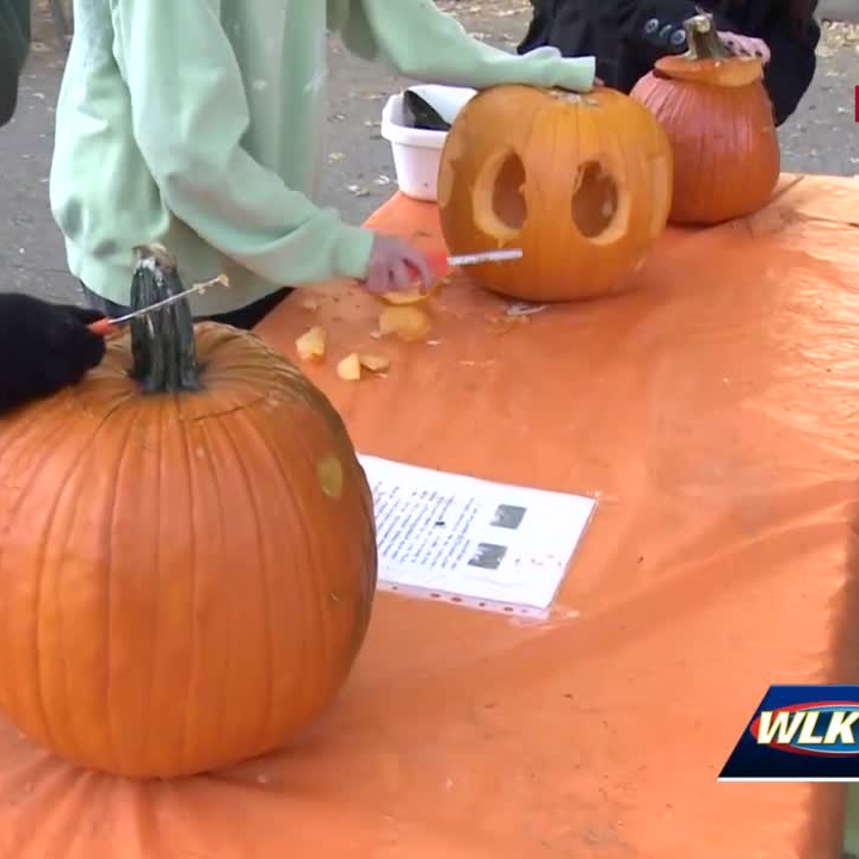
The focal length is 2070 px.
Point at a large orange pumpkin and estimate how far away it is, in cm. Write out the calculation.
Pixel: (167, 549)
Edge pixels: (107, 770), (222, 329)
Apparent size = √((222 - 107)² + (770 - 329)²) = 456 px
Actual size ≈ 34.3 cm
Depth = focal length × actual size / apparent size = 2070 × 34.3 / 456 = 155.7 cm
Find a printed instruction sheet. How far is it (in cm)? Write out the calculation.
Pixel: (473, 537)
Edge pixels: (375, 515), (570, 558)
Apparent size = √((570 - 375)² + (558 - 515)²) = 200 px
Actual size ≈ 18.6 cm
Depth = focal length × actual size / apparent size = 2070 × 18.6 / 200 = 192.5 cm
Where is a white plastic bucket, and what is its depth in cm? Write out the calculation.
Pixel: (420, 141)
Edge pixels: (407, 195), (432, 85)
Apparent size = √((432 - 407)² + (195 - 85)²) = 113 px
Actual size ≈ 16.0 cm
Depth = focal length × actual size / apparent size = 2070 × 16.0 / 113 = 293.1 cm
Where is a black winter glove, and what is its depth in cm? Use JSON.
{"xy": [7, 352], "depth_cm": 151.3}
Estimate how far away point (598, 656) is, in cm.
173.2
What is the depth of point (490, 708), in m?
1.674
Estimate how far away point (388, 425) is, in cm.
216.3
